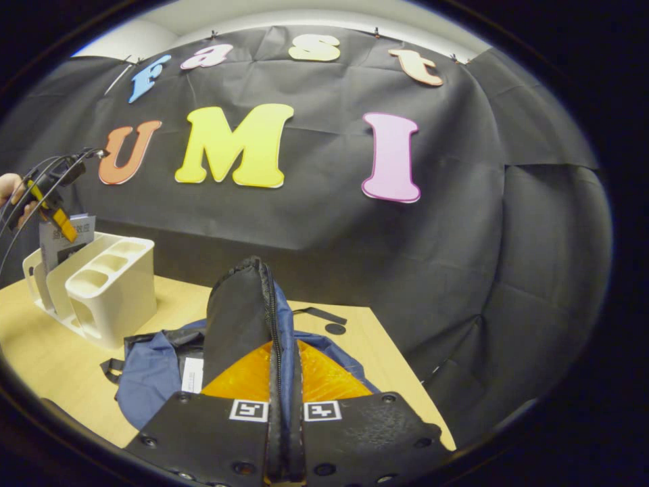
Q1. Estimate the distance between the camera and point 220,148.
A1. From the lens, point 220,148 is about 0.552 metres away.

Q2. How far does point 173,234 lie from the point of view of this shot?
A2. The picture puts point 173,234 at a depth of 0.563 metres.

Q3. Let me know how far beyond point 354,407 point 143,397 sits along the viewing direction.
A3. Behind point 354,407, at a greater camera distance, sits point 143,397, by 0.087 metres.

